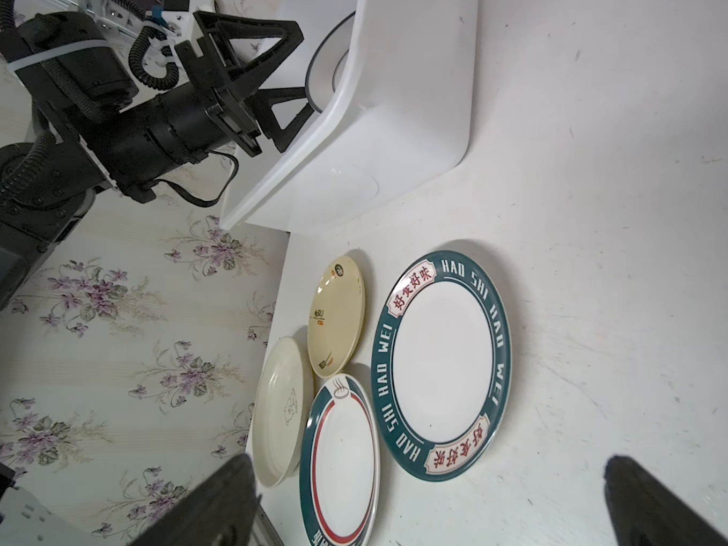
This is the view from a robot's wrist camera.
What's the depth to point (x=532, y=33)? approximately 12 in
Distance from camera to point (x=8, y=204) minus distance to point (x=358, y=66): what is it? approximately 3 in
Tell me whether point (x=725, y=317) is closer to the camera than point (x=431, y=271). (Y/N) Y
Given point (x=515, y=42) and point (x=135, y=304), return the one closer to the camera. point (x=515, y=42)
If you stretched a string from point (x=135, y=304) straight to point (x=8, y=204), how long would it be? approximately 17 in
